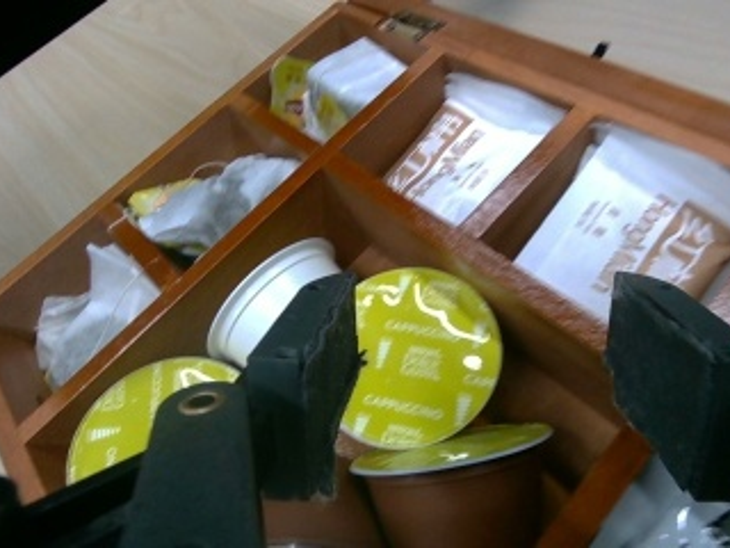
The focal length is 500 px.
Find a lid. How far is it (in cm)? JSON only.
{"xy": [482, 444], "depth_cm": 11.5}
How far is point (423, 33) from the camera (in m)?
0.19
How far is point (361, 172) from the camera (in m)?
0.16
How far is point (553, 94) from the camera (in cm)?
15.7
